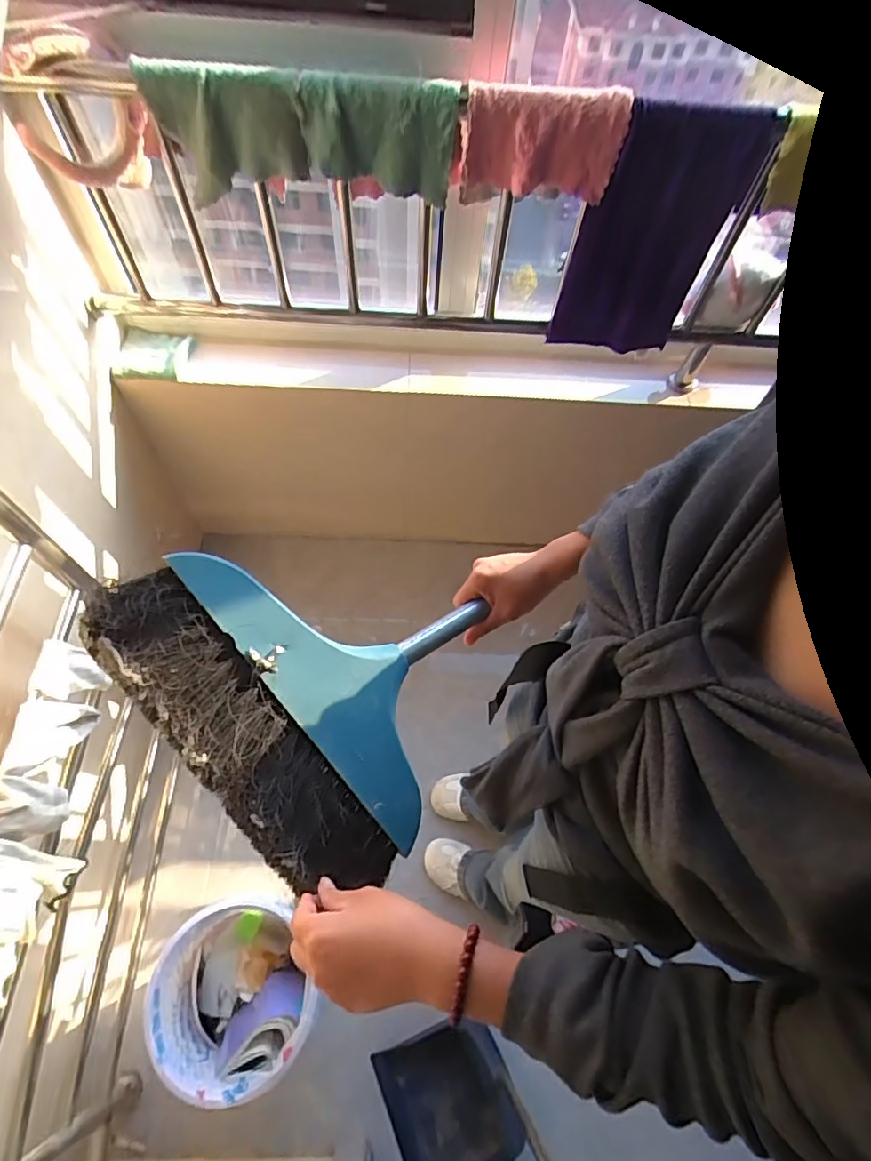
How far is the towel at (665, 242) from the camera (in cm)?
88.8
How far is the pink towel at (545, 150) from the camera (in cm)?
76.3
